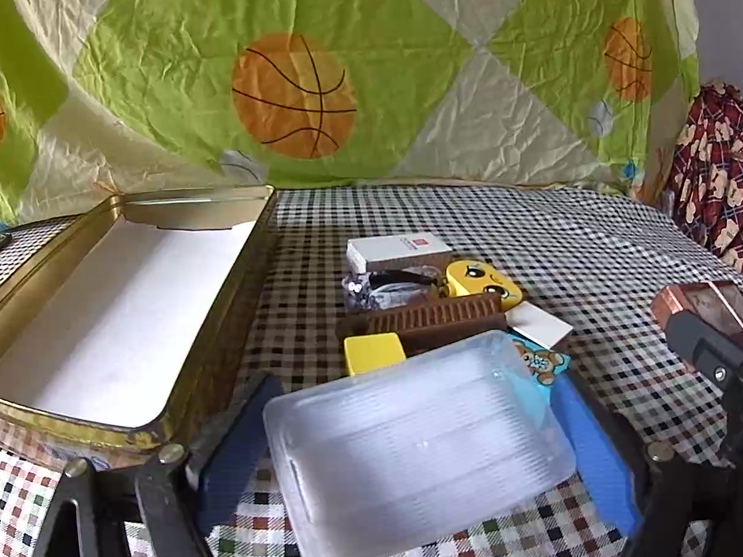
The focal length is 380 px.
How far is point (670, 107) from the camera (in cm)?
60.5
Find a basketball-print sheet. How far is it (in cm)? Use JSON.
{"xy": [295, 20], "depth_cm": 34.7}
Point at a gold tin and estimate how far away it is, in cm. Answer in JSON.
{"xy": [175, 209], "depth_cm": 32.9}
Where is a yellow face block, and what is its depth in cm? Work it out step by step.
Position in the image: (469, 278)
Opposite edges: (446, 272), (522, 293)
Size in pixels = √((522 - 446)² + (293 - 272)²) = 79 px
True size ≈ 5.3 cm
Depth = focal length · true size / size in pixels = 380 · 5.3 / 79 = 25.5 cm
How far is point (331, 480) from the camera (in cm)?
8.3
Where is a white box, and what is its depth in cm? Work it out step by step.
Position in the image: (377, 253)
Opposite edges: (346, 254), (451, 251)
Size in pixels = √((451 - 346)² + (254 - 251)²) = 105 px
True size ≈ 8.4 cm
Depth = focal length · true size / size in pixels = 380 · 8.4 / 105 = 30.4 cm
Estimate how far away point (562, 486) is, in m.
0.147
